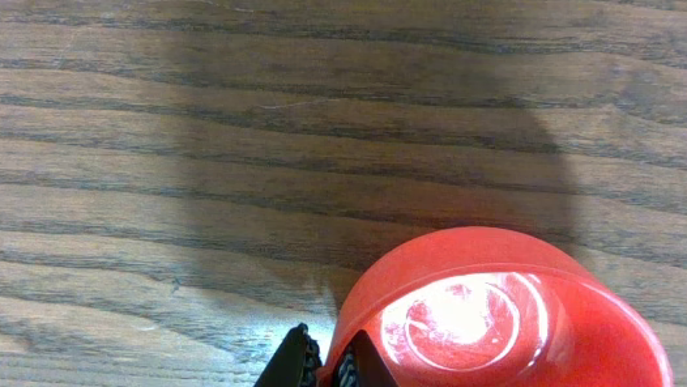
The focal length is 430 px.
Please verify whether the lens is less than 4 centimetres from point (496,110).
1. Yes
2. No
2. No
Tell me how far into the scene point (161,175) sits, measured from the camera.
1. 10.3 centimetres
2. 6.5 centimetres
1. 10.3 centimetres
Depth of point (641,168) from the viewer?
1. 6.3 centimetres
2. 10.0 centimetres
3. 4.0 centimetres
2. 10.0 centimetres
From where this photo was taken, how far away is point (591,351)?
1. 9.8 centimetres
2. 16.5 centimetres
1. 9.8 centimetres
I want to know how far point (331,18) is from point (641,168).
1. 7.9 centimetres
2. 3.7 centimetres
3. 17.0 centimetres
1. 7.9 centimetres
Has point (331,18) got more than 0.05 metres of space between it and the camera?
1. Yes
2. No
1. Yes
